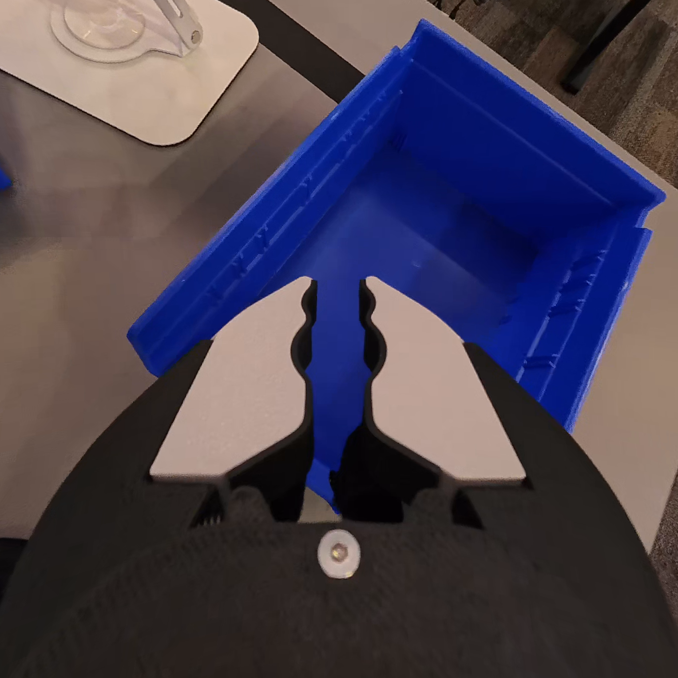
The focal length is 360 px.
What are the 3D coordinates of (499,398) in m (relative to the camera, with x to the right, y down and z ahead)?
(0.036, 0.013, 0.080)

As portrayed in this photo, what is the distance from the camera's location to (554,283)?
0.282 m

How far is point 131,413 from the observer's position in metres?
0.077

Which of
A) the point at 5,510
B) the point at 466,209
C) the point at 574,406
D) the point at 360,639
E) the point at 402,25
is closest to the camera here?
the point at 360,639

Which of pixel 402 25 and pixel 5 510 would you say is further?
pixel 402 25

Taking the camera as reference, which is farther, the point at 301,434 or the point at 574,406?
the point at 574,406

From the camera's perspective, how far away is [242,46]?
12.24 inches

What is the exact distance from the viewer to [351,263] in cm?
30.0

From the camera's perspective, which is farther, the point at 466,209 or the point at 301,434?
the point at 466,209

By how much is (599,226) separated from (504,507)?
0.304 meters

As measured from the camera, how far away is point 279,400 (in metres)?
0.079

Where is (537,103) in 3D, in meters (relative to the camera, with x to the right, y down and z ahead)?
(0.140, -0.166, 0.235)

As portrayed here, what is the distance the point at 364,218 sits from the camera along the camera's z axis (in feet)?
1.011

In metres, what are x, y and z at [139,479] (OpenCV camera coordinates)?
(-0.034, 0.024, 0.065)

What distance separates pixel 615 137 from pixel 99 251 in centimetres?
184.4

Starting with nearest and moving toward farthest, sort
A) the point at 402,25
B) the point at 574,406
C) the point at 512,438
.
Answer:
the point at 512,438, the point at 574,406, the point at 402,25

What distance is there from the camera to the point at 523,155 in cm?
26.8

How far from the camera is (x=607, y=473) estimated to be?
1.023ft

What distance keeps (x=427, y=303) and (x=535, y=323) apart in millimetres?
83

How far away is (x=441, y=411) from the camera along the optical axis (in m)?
0.077

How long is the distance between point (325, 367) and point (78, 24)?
13.98 inches

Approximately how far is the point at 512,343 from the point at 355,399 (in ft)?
0.432

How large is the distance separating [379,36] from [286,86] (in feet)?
0.409
